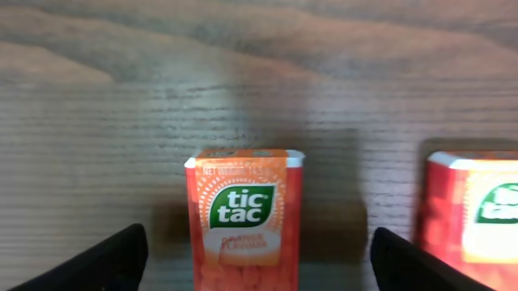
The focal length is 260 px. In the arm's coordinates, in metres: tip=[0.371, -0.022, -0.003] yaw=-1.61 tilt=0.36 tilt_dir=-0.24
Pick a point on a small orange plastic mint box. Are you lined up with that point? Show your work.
Small orange plastic mint box: at (245, 214)
Spot straight below the gripper: (253, 243)
Gap right in the picture ~ -0.003 m
Gap up in the picture ~ 0.016 m
Picture right, in the arm's axes = (cos(yaw), sin(yaw)) = (cos(-1.61), sin(-1.61)) = (-0.039, -0.999)
Picture up, in the arm's axes = (-sin(yaw), cos(yaw)) = (0.999, -0.039)
Move = gap right * picture right + gap up * picture up = -0.003 * (-0.039, -0.999) + 0.016 * (0.999, -0.039) = (0.016, 0.002) m
Goal = tip + move = (0.371, -0.022) + (0.016, 0.002) = (0.387, -0.020) m
Distance to move = sqrt(0.016**2 + 0.002**2) = 0.016 m
Lined up (within 0.02 m)? 0.016 < 0.02, so yes
